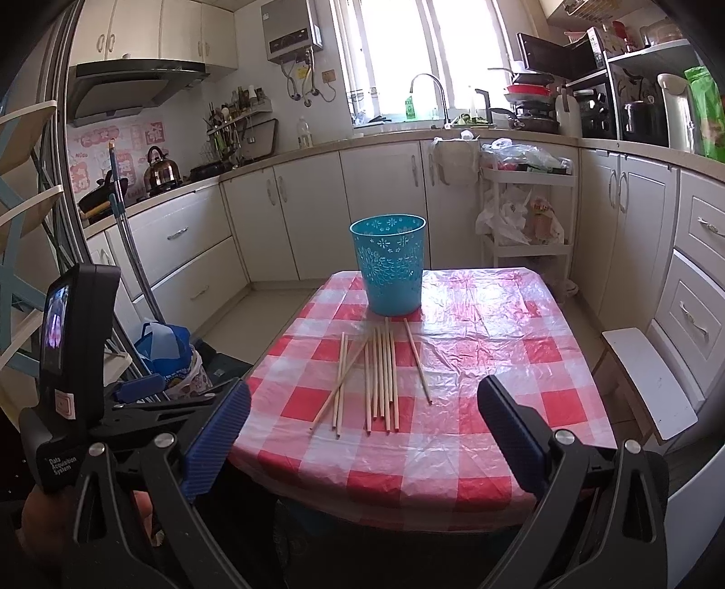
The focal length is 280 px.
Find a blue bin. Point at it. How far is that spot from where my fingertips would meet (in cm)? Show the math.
Where the fingertips would meet: at (366, 380), depth ≈ 12.9 cm
Blue bin: at (389, 242), depth ≈ 41.8 cm
Ahead = object depth - fingertip depth = 41.8 - 12.9 = 28.9 cm
Right of the fingertips ≈ 3.6 cm
Down from the fingertips ≈ -13.0 cm
Straight-line distance = sqrt(ahead^2 + right^2 + down^2) = sqrt(28.9^2 + 3.6^2 + (-13.0)^2) = 31.9 cm
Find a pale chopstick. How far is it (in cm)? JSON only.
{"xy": [416, 356], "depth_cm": 40.0}
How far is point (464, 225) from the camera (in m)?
1.172
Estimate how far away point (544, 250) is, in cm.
90.3
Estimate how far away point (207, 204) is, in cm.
129.3
